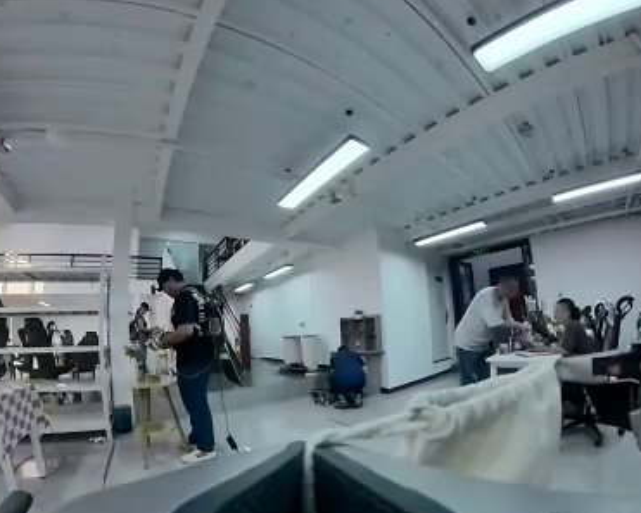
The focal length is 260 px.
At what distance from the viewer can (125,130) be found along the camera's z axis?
76.37 inches

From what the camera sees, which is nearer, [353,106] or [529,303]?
[353,106]

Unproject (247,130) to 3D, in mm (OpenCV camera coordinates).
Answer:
(-637, -1172, 2301)

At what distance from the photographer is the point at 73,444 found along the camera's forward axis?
1.48m

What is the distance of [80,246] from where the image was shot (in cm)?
528.5

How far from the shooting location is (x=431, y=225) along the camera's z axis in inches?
177.42

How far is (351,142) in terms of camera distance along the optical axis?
201.2cm

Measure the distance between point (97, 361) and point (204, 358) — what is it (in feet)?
5.84

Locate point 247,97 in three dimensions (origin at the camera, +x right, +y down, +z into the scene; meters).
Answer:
(-0.549, -1.291, 1.960)

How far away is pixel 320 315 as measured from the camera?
5212mm

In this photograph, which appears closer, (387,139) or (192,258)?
(387,139)

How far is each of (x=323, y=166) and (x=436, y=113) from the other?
1139 millimetres

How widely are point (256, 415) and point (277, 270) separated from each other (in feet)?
11.11

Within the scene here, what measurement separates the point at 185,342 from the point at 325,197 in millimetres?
2574

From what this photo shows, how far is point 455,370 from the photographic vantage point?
4957 mm

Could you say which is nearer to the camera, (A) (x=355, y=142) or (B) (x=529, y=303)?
(A) (x=355, y=142)

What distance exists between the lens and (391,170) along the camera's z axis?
2782 mm
